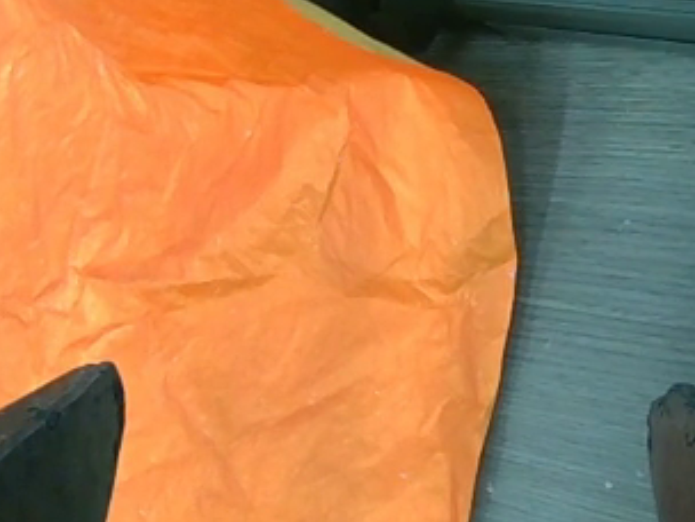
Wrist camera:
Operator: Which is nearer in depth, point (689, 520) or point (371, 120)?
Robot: point (689, 520)
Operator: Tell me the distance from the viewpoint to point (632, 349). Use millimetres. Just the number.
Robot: 320
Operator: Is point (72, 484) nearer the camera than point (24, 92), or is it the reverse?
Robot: point (72, 484)
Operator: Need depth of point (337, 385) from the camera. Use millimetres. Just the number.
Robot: 391
